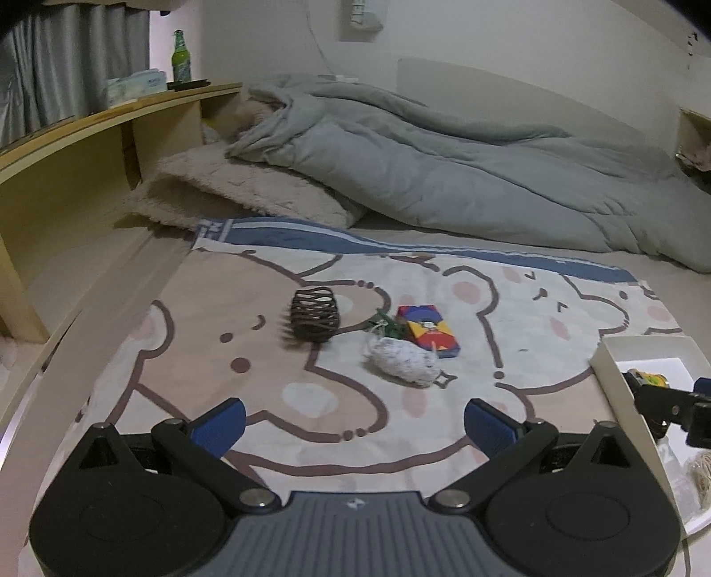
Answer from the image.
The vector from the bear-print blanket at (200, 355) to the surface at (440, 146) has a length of 725 millimeters.
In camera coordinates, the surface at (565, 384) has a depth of 378 millimeters.
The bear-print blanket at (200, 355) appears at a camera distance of 373 millimeters.
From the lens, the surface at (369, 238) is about 692 millimeters away.
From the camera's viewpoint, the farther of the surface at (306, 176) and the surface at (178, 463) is the surface at (306, 176).
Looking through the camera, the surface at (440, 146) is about 731 millimeters away.
